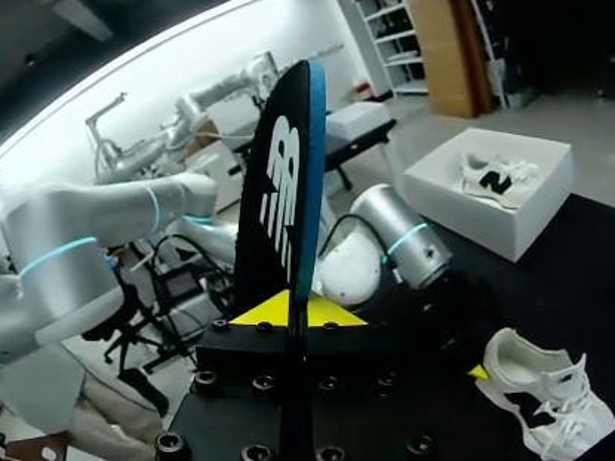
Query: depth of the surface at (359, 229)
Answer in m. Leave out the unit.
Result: 0.54
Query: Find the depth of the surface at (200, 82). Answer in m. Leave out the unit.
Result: 4.15
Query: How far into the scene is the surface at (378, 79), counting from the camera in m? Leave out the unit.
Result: 4.84
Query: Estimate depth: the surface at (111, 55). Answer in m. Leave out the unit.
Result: 3.57
